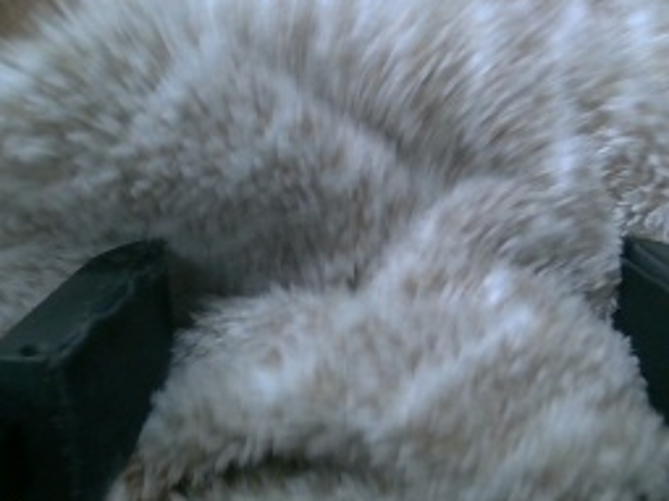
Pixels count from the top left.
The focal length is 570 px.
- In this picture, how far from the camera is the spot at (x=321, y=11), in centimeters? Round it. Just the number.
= 10
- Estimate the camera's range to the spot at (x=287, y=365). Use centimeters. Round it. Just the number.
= 8
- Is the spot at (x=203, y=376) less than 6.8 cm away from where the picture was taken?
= Nope
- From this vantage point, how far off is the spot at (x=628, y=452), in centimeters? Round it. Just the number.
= 8
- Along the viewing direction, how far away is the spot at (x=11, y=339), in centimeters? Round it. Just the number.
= 7
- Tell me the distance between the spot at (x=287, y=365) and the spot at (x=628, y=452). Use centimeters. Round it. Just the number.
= 5
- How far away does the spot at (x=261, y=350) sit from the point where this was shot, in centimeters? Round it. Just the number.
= 9
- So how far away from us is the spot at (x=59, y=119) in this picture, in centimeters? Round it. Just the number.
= 8
